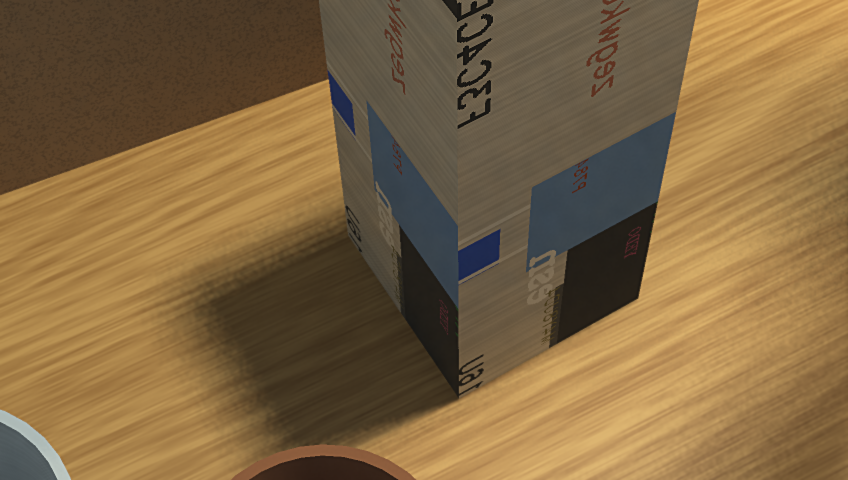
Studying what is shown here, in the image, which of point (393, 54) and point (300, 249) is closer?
point (393, 54)

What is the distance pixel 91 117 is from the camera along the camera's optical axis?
20.19 inches

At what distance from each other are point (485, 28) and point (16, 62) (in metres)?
0.205

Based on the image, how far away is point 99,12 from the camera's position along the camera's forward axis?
0.474 metres

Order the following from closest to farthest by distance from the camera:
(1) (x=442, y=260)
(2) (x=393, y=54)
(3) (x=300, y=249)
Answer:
(2) (x=393, y=54) → (1) (x=442, y=260) → (3) (x=300, y=249)

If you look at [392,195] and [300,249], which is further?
[300,249]

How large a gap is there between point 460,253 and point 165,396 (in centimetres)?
13.1

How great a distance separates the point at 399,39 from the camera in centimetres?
36.2

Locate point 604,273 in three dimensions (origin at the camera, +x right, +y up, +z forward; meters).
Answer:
(0.056, -0.010, 0.467)

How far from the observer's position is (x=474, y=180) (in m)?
0.378

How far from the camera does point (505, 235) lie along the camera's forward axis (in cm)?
41.1

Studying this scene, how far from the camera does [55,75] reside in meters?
0.489

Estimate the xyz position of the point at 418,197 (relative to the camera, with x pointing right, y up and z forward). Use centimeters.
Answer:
(-0.2, 1.2, 41.3)

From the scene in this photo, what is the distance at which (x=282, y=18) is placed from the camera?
20.15 inches

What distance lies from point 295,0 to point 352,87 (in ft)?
0.320

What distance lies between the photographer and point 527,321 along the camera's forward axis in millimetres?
464

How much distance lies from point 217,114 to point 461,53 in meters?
0.224

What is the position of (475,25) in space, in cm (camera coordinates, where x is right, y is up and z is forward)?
(1.1, 4.6, 32.6)

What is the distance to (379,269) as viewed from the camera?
19.52 inches

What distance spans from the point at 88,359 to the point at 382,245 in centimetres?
10.4

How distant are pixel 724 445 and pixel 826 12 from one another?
7.16 inches

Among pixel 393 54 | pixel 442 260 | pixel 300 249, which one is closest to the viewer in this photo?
pixel 393 54
